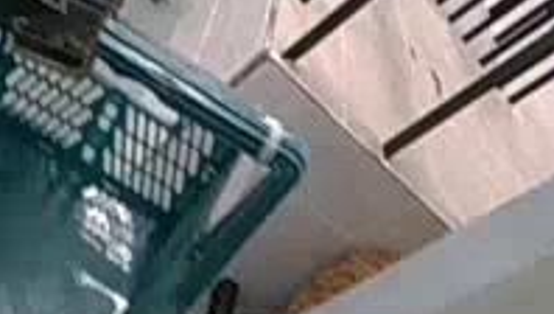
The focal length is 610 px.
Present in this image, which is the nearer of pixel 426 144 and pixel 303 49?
pixel 303 49

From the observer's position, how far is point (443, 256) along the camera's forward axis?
0.895ft

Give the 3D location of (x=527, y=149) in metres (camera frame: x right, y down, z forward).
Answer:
(0.973, -0.026, 2.344)

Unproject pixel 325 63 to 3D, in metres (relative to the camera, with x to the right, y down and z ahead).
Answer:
(0.096, -0.181, 1.196)

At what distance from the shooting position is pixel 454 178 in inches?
55.14

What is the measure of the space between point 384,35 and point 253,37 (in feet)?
2.305

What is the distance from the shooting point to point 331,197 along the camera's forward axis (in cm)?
116.6

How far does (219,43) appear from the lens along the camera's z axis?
1287 mm

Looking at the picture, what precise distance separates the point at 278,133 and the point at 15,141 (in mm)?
272

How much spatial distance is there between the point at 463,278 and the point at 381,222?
3.111ft

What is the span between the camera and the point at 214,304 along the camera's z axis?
1.307 meters

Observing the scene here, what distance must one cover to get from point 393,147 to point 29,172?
2.754 ft

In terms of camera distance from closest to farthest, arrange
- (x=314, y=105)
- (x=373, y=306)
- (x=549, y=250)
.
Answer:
(x=549, y=250)
(x=373, y=306)
(x=314, y=105)

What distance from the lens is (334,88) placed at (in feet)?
3.795

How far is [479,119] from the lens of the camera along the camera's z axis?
202.3 cm

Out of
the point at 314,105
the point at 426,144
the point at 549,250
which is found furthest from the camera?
the point at 426,144

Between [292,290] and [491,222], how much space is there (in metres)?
1.076

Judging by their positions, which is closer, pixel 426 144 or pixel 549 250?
pixel 549 250

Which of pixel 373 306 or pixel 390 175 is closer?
pixel 373 306

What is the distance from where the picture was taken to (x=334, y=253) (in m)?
1.245

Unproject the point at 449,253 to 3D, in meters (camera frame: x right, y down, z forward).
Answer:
(0.078, 0.044, 0.271)

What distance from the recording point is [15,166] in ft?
1.417

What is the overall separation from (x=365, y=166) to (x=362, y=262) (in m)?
0.228
